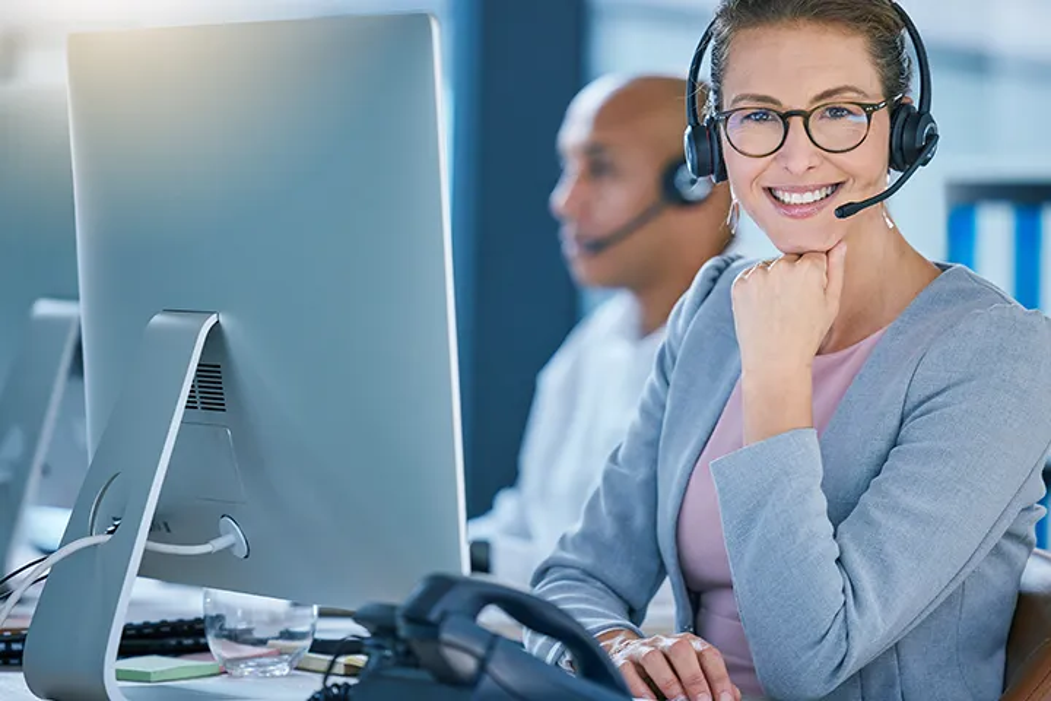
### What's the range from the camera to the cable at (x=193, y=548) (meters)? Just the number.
1.53

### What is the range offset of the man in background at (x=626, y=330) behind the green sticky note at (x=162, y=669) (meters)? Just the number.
1.48

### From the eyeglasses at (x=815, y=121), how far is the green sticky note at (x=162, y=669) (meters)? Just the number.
0.61

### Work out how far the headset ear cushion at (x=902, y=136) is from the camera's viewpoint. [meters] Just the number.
1.65

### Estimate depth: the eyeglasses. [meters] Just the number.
1.64

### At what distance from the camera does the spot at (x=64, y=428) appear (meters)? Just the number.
1.84

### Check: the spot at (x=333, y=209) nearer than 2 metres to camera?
yes

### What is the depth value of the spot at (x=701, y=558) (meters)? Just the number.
1.70

